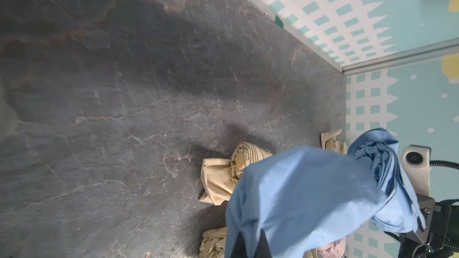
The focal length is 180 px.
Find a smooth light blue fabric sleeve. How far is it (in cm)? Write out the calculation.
Position in the image: (374, 149)
Edges: (367, 131), (401, 232)
Apparent size = sqrt((401 - 367)**2 + (232 - 131)**2) = 107 px
Real size ~ 12.3 cm
Distance from the camera = focal length * real size / apparent size = 180 * 12.3 / 107 = 20.7 cm
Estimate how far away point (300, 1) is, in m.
0.368
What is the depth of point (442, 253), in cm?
29.6
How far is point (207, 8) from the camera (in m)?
0.241
